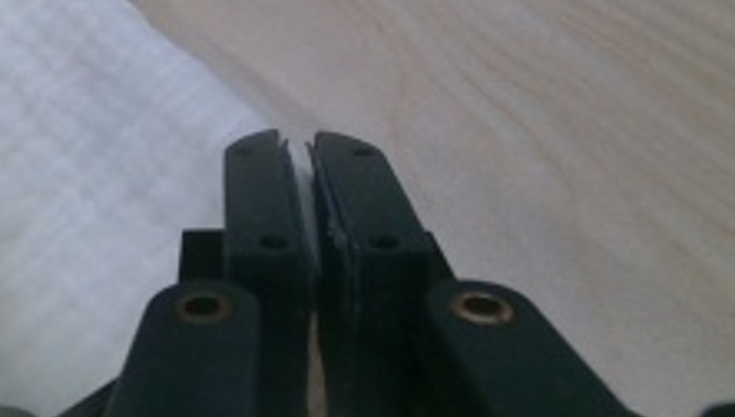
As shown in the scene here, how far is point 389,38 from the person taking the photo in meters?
0.151

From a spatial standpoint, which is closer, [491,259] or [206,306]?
[206,306]

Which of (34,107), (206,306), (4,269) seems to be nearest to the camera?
(206,306)

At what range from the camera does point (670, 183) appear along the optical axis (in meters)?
0.133

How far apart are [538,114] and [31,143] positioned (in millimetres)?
101

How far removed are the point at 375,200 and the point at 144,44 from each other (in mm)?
88

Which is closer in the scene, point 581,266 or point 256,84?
point 581,266

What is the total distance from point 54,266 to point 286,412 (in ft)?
0.198

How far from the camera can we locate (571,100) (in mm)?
142

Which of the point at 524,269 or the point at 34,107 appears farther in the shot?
the point at 34,107

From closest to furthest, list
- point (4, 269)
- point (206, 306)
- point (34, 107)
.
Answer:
1. point (206, 306)
2. point (4, 269)
3. point (34, 107)

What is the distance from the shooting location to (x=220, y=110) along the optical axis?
13.4cm

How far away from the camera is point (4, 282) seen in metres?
0.118

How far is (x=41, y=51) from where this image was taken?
0.155 metres

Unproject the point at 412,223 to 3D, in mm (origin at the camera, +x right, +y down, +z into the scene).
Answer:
(5, 2, 84)

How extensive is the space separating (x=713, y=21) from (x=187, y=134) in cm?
10.2

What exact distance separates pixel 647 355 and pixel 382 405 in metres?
0.057

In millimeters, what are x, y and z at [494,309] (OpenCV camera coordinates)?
(12, 10, 75)

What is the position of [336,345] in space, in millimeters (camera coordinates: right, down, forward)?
(-4, 15, 84)

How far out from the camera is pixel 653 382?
0.392 ft

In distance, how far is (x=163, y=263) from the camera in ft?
0.374

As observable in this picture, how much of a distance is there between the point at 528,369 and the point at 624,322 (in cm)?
6.4

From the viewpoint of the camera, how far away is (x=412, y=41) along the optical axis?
0.151 metres
